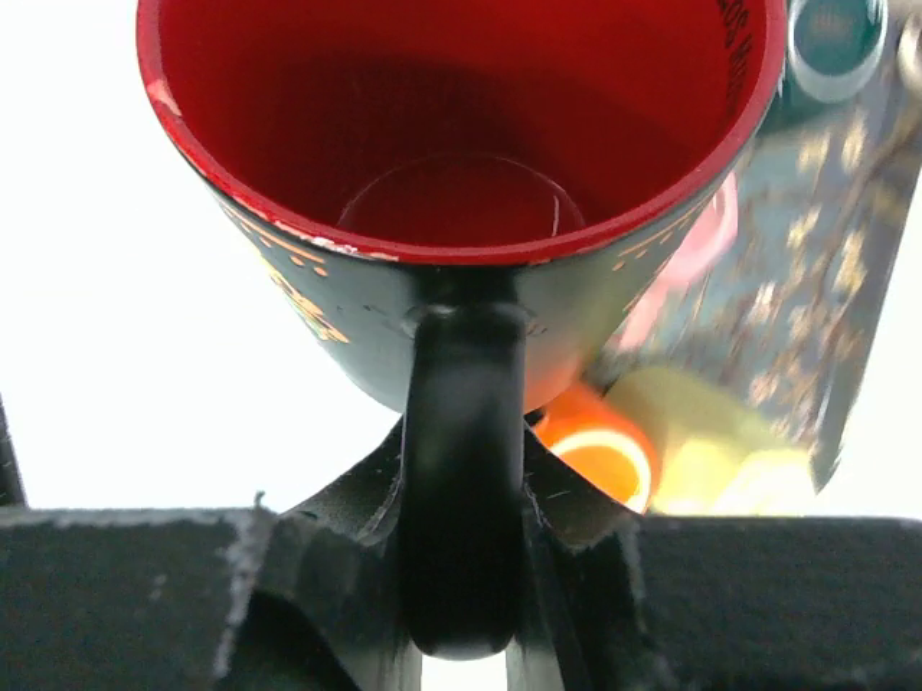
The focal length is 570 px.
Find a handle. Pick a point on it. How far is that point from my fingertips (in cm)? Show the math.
Where the fingertips would meet: pixel (462, 412), depth: about 14.9 cm
Handle: pixel (450, 478), depth: about 8.0 cm
Forward = object depth - fingertip depth = 8.0 - 14.9 = -6.9 cm
Right of the fingertips: about -0.1 cm
Down from the fingertips: about 0.1 cm
Total distance = sqrt(forward^2 + right^2 + down^2) = sqrt((-6.9)^2 + (-0.1)^2 + 0.1^2) = 6.9 cm
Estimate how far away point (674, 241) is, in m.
0.091
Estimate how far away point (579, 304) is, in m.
0.090
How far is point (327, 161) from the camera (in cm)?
14.6
